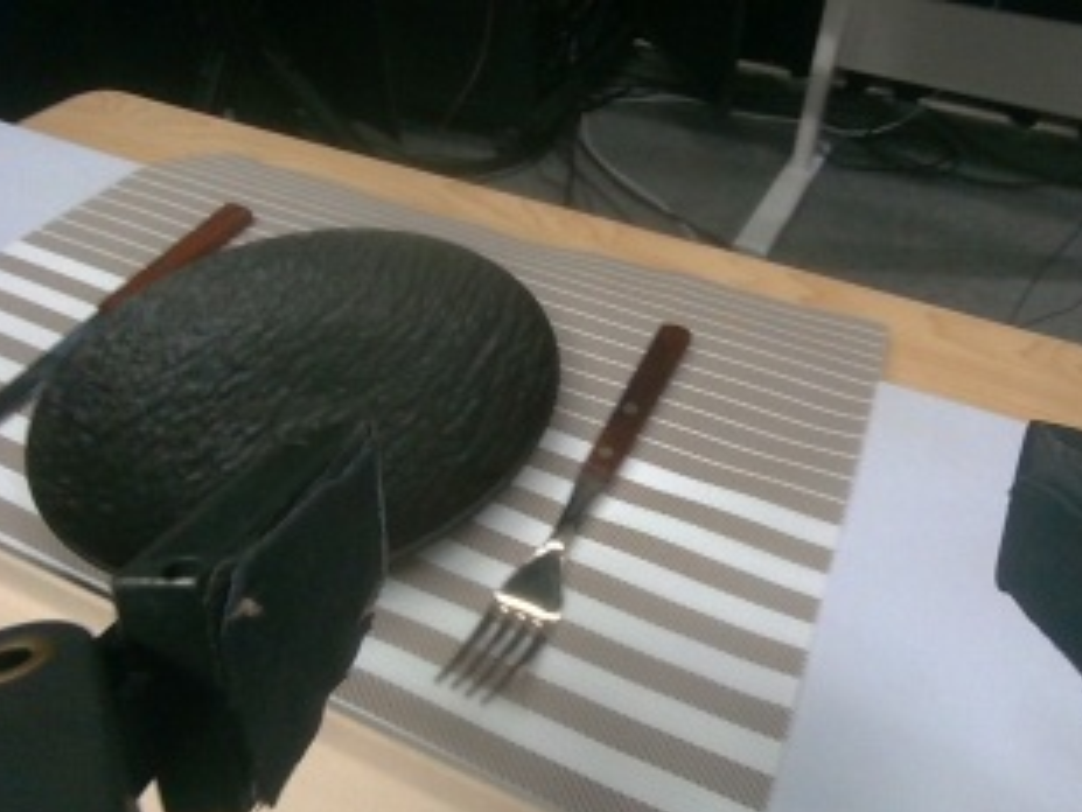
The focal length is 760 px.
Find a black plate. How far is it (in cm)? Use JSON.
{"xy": [323, 327], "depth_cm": 35.5}
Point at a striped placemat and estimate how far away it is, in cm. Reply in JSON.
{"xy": [635, 733], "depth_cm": 24.3}
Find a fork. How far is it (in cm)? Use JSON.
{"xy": [498, 649], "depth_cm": 26.0}
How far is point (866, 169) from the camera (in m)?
1.72
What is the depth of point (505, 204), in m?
0.49
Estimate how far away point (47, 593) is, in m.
0.26
